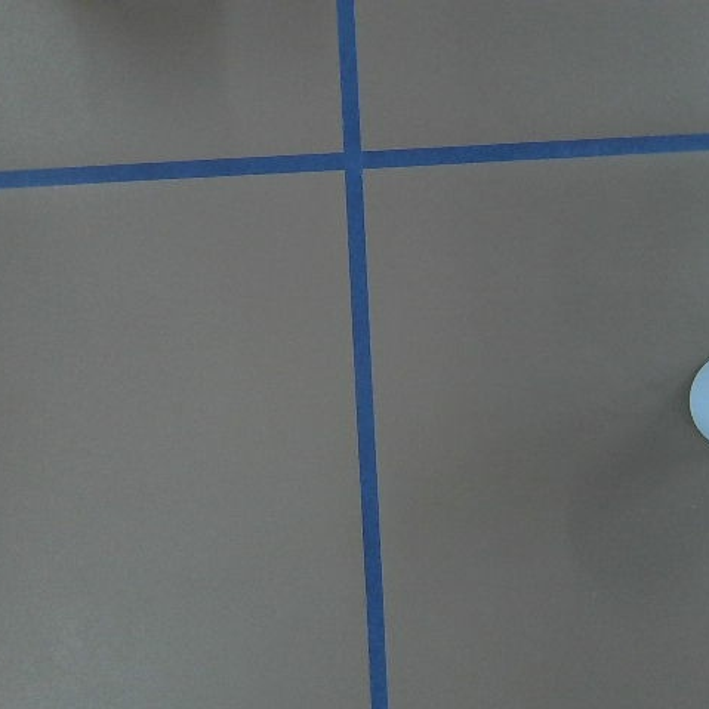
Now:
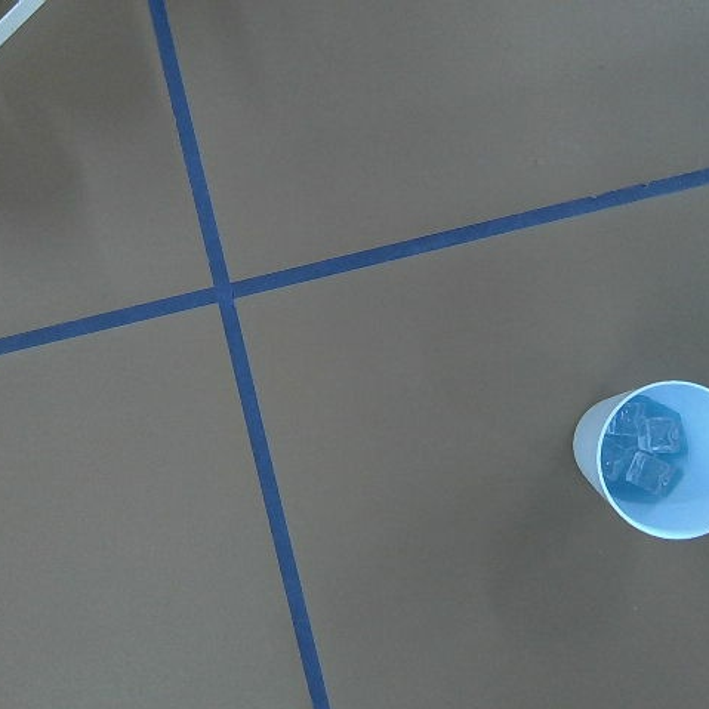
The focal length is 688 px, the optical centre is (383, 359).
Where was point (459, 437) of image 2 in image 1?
[571, 360]
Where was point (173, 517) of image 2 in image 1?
[258, 386]
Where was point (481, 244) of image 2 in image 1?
[636, 160]
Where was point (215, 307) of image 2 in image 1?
[340, 174]
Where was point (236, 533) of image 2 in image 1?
[319, 415]
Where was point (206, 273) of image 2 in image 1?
[338, 136]
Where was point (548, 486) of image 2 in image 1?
[653, 428]
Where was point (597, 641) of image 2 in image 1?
[670, 596]
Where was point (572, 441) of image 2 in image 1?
[689, 387]
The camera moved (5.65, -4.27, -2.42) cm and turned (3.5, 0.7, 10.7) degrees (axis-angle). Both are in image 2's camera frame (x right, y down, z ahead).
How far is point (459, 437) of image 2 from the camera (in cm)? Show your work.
In image 1: (571, 360)
Lens distortion: small
Corrected for the turn = (571, 360) rotated by (-3.5, -0.7, -10.7) degrees = (563, 368)
Parallax in x = 563 - 459 = 104 px
Pixels from centre = 563 - 383 = 180 px
Depth = (focal length * move right - pixels from centre * move ahead) / parallax = (688 * 5.65 - 180 * (-2.42)) / 104 = (3887.2 - (-435.6)) / 104 = 4322.8 / 104 = 41.6 cm
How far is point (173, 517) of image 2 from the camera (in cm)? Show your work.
In image 1: (258, 386)
Lens distortion: small
Corrected for the turn = (258, 386) rotated by (-3.5, -0.7, -10.7) degrees = (260, 452)
Parallax in x = 260 - 173 = 87 px
Pixels from centre = 260 - 383 = -123 px
Depth = (focal length * move right - pixels from centre * move ahead) / parallax = (688 * 5.65 - (-123) * (-2.42)) / 87 = (3887.2 - 297.66) / 87 = 3589.54 / 87 = 41.3 cm
